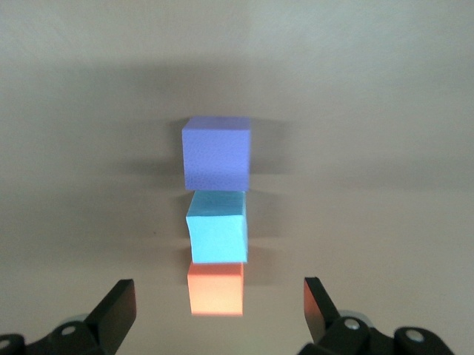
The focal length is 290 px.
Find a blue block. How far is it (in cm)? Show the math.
Position in the image: (216, 217)
Edges: (188, 227), (246, 227)
Apparent size = 246 - 188 = 58 px
True size ~ 6.0 cm
Distance = focal length * true size / apparent size = 290 * 6.0 / 58 = 30.0 cm
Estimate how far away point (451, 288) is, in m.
0.389
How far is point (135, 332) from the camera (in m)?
0.455
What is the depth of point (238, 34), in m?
0.274
